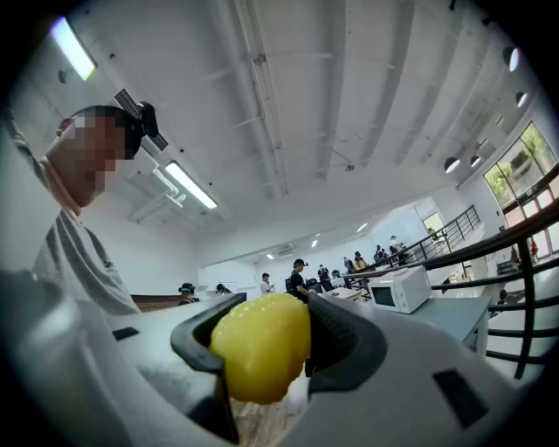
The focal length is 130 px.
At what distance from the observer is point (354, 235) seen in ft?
19.812

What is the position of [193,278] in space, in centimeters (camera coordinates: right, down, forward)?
(-210.9, 124.0, 273.6)

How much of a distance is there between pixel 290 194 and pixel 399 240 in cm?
548.9

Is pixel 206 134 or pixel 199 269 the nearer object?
pixel 206 134

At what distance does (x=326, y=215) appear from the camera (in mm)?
3089

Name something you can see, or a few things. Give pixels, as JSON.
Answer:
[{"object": "cob", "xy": [260, 344]}]

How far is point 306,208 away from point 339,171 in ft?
4.681

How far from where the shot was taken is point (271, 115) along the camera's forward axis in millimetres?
1593

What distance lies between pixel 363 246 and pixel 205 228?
22.154 feet

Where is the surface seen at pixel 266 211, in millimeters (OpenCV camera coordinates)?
(-348, -388, 3320)

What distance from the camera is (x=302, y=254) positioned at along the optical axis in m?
6.003

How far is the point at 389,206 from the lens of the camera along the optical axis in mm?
3050

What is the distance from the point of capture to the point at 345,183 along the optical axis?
3.370 m

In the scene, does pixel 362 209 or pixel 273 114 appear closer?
pixel 273 114

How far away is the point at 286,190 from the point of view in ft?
10.744

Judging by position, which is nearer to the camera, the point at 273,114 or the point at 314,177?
the point at 273,114

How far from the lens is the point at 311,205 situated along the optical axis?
3231 millimetres

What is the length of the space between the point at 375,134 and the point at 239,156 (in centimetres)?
331.4
